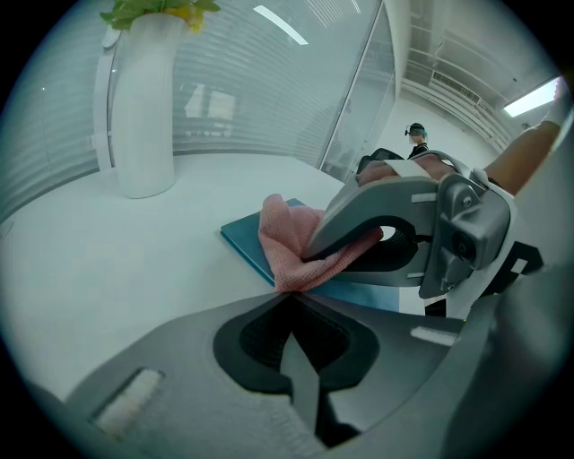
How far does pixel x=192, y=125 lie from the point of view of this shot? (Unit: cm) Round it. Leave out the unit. 27
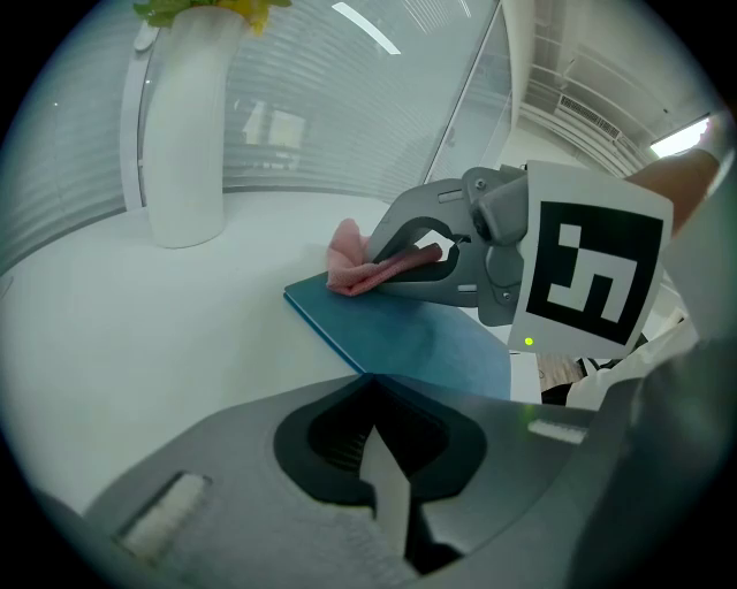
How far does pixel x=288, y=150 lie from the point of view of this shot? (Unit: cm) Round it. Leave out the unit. 32
